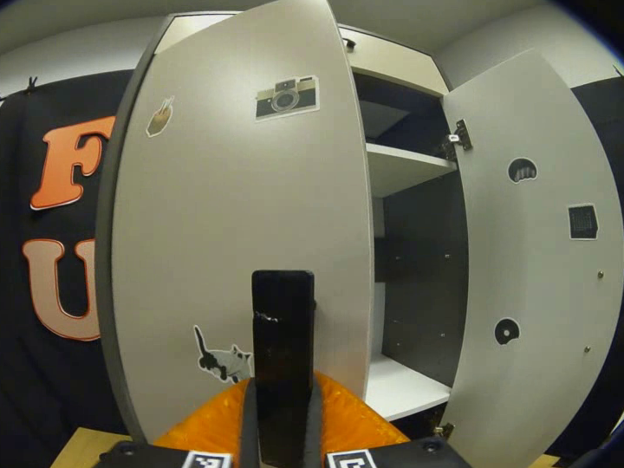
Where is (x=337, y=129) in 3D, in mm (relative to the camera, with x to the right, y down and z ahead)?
(17, -72, 157)

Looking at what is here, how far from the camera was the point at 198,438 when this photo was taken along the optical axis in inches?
2.42

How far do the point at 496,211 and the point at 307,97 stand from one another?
31.9 centimetres

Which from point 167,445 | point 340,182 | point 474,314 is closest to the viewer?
point 167,445

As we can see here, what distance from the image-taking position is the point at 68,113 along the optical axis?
21.15 inches

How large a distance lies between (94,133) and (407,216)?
875 millimetres

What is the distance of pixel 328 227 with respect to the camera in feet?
0.504

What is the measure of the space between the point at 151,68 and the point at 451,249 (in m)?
0.559

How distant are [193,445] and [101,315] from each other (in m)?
0.236

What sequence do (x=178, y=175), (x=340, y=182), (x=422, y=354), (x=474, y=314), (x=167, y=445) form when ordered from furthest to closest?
(x=422, y=354) → (x=474, y=314) → (x=178, y=175) → (x=340, y=182) → (x=167, y=445)

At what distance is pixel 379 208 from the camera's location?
68.6 cm

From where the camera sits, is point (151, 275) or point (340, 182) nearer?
point (340, 182)

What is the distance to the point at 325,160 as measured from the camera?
6.20 inches

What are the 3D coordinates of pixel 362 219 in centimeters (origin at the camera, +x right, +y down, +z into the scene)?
(2.8, -0.9, 14.9)

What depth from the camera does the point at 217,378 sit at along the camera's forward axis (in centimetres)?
16.7

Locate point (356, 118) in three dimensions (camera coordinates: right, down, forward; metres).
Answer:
(0.029, -0.080, 0.154)

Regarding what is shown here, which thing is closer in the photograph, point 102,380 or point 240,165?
point 240,165

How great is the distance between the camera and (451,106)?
0.393 m

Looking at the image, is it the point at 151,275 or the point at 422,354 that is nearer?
the point at 151,275

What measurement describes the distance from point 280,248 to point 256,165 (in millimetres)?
64

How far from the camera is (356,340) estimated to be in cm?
14.2

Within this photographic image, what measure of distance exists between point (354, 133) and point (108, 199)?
249mm

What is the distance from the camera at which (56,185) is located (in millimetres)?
510
